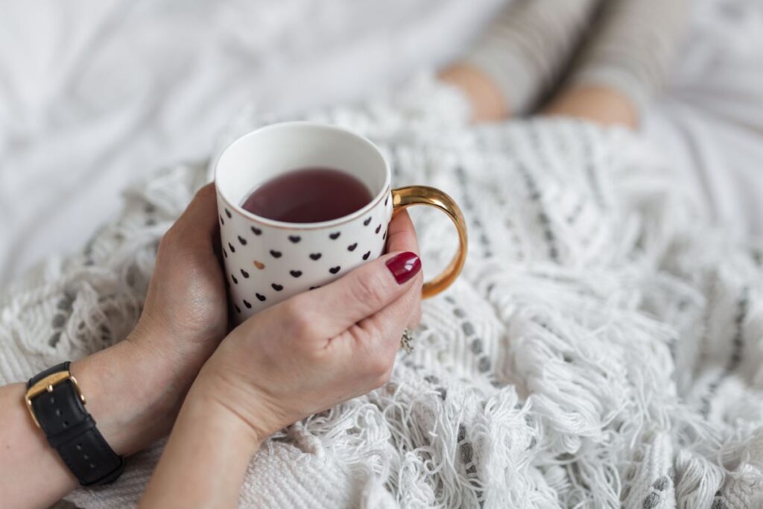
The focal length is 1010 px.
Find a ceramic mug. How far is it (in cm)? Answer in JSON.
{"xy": [311, 245], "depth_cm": 46.2}
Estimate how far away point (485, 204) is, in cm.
67.3
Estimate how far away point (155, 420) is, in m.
0.522
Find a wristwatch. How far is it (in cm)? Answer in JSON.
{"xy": [71, 425], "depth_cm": 49.7}
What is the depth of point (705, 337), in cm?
64.1
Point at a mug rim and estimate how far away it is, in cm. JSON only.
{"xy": [305, 224], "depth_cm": 45.8}
